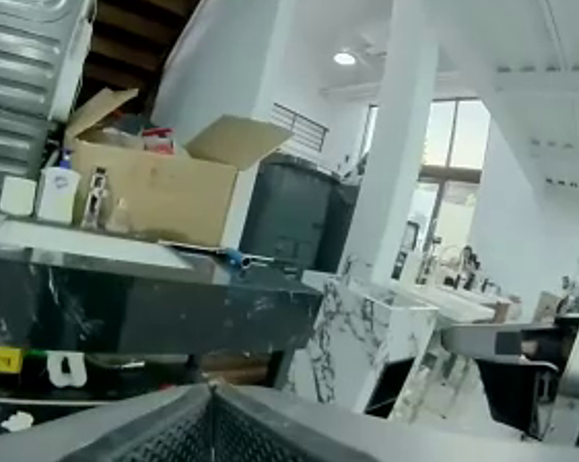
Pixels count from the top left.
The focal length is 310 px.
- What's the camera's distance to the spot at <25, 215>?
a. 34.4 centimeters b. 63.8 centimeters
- b
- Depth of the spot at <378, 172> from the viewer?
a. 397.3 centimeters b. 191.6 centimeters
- b
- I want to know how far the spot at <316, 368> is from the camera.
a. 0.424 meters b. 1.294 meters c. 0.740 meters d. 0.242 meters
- b
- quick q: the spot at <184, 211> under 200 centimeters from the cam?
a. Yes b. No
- a
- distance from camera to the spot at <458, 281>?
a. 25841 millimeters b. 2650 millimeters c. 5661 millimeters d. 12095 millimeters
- c
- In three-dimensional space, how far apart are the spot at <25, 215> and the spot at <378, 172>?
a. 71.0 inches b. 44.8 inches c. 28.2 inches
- a
